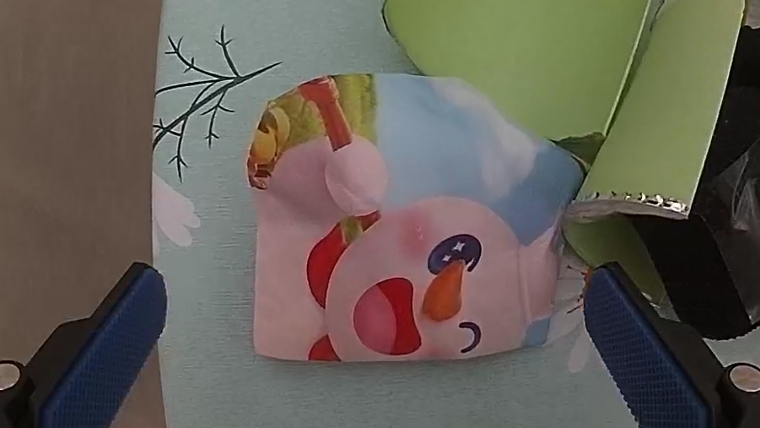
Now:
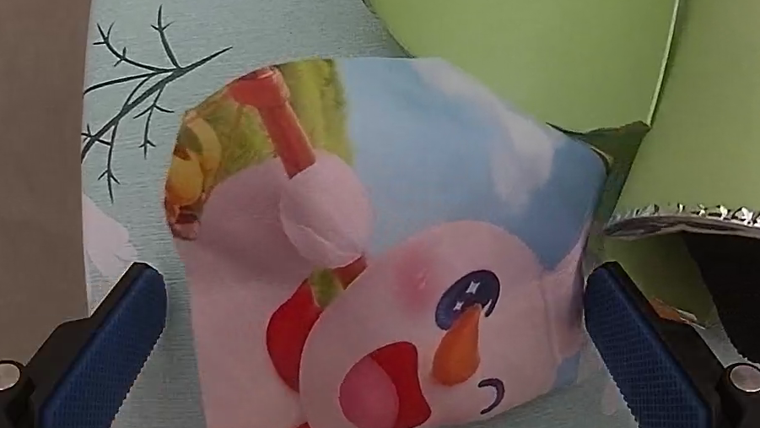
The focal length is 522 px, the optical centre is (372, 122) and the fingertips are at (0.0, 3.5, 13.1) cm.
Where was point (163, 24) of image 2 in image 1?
[225, 41]
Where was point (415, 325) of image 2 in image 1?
[413, 267]
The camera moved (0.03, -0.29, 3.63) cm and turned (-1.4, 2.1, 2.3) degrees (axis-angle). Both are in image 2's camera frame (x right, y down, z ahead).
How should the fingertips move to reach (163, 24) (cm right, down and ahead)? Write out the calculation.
Match in image 1: (225, 41)
Lens distortion: too large to triangulate
Depth ≈ 13.9 cm
Right of the camera ≈ -6.0 cm
Down from the camera ≈ -2.8 cm
Offset = (right, down, depth) − fingertips = (-6.0, -2.8, 13.9) − (0.0, 3.5, 13.1) = (-6.0, -6.3, 0.8) cm
Would the fingertips close on that exact spot? no
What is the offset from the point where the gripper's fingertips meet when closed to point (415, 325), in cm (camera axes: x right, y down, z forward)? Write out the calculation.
Match in image 1: (413, 267)
Lens distortion: small
Corrected for the turn = (413, 267) rotated by (1.4, -2.1, -2.3) degrees = (399, 252)
Disparity in y = 252 − 325 = -73 px
Pixels from centre = 252 − 122 = 130 px
Depth = (focal length × move down − pixels from centre × move ahead) ÷ disparity = (522 × (-0.29) − 130 × 3.63) ÷ (-73) = (-151.38 − 471.9) ÷ (-73) = -623.28 ÷ (-73) = 8.5 cm
Right of the camera ≈ 0.7 cm
Down from the camera ≈ 3.5 cm
Offset = (right, down, depth) − fingertips = (0.7, 3.5, 8.5) − (0.0, 3.5, 13.1) = (0.7, 0.0, -4.6) cm
Would the fingertips close on that exact spot? maybe
